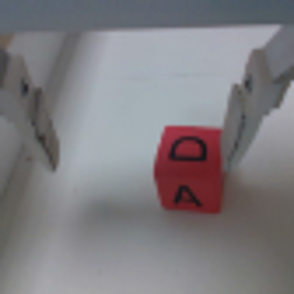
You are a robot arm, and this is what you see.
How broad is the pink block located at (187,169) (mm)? 31 millimeters
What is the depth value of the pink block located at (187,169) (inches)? 7.1 inches
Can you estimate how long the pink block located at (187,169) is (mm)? 43 millimeters
